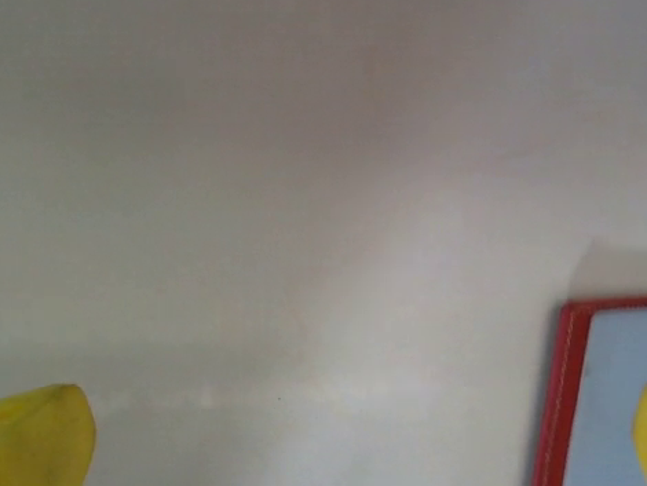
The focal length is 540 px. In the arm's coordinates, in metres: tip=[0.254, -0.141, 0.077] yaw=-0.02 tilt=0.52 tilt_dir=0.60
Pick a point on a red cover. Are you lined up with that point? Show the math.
Red cover: at (567, 358)
Going straight down, the gripper lands at: (264, 304)
Gap right in the image: about 0.106 m
Gap up in the image: about -0.034 m
Image right, in the arm's axes = (cos(yaw), sin(yaw)) = (cos(-0.02), sin(-0.02)) = (1.000, -0.020)
Image up, in the arm's axes = (-sin(yaw), cos(yaw)) = (0.020, 1.000)
Move = gap right * image right + gap up * image up = 0.106 * (1.000, -0.020) + (-0.034) * (0.020, 1.000) = (0.105, -0.036) m
Goal = tip + move = (0.254, -0.141) + (0.105, -0.036) = (0.359, -0.177) m
Distance to move = sqrt(0.105^2 + (-0.036)^2) = 0.111 m
Lined up (within 0.02 m)? 0.111 >= 0.02, so no
